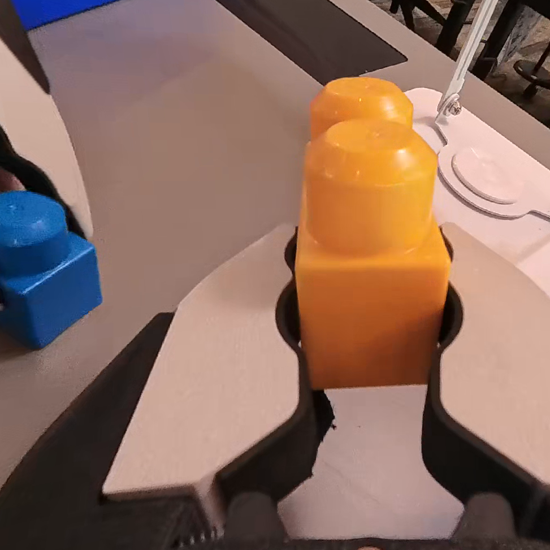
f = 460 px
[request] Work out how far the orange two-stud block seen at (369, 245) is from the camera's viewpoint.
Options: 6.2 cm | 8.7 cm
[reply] 8.7 cm
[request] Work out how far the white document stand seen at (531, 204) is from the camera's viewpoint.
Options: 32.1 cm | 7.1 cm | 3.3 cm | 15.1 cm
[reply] 32.1 cm
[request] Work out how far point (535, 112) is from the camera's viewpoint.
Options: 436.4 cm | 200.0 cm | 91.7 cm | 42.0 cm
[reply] 200.0 cm
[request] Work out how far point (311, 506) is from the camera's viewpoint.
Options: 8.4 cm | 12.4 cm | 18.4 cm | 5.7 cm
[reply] 18.4 cm
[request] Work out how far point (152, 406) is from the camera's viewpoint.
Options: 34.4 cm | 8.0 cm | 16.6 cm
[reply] 8.0 cm
